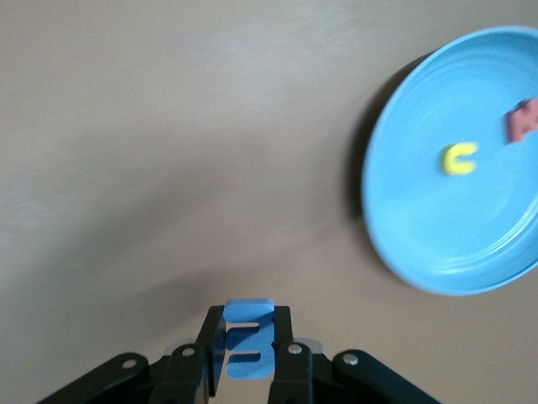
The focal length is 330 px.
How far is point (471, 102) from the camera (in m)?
0.24
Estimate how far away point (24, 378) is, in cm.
23.9
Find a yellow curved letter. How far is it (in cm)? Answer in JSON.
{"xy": [451, 158], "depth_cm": 24.5}
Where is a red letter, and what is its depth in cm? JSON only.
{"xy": [523, 121], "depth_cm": 24.9}
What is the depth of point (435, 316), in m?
0.29
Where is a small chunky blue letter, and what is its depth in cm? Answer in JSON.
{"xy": [250, 339], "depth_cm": 14.6}
